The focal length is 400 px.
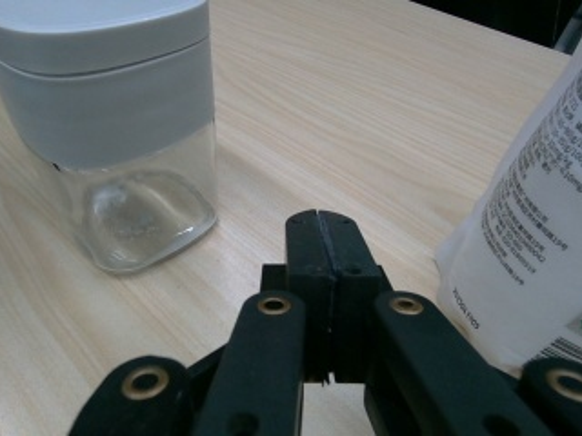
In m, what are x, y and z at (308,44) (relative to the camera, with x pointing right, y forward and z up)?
(0.017, 0.398, 0.175)

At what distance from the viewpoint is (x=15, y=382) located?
0.15 metres

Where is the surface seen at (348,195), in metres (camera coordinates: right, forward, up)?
(0.035, 0.246, 0.014)

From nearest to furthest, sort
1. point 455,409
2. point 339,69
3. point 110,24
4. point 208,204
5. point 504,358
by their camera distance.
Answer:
point 455,409 < point 110,24 < point 504,358 < point 208,204 < point 339,69

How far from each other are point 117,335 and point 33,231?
0.264 ft

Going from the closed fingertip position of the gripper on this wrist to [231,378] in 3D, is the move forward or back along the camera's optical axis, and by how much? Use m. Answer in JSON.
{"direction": "back", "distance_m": 0.061}

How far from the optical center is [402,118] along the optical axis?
12.43 inches

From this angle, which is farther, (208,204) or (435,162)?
(435,162)

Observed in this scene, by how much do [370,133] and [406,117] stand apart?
1.73 inches

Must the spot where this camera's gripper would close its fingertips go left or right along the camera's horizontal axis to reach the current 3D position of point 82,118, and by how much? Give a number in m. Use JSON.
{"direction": "left", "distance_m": 0.074}

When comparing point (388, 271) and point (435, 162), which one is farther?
point (435, 162)

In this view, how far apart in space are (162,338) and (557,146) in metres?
0.16

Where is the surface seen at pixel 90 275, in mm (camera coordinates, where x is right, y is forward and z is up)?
(-96, 187, -27)

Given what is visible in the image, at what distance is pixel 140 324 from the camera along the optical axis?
0.564 feet

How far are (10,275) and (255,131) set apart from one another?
17.2 centimetres

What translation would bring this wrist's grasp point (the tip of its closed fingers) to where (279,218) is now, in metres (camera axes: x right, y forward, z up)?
(-0.013, 0.113, 0.006)

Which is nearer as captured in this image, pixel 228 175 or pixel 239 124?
pixel 228 175

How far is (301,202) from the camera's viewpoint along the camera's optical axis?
0.774 ft

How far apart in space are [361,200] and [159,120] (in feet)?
0.46

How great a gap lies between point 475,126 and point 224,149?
203 millimetres

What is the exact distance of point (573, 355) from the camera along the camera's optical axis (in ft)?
0.46

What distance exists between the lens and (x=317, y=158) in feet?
0.88

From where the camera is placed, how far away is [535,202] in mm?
129

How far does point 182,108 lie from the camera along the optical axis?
5.71 inches

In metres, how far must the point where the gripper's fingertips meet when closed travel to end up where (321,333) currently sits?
0.04

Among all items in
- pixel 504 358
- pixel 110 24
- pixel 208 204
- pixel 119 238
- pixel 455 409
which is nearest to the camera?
pixel 455 409

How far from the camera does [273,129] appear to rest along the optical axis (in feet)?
0.94
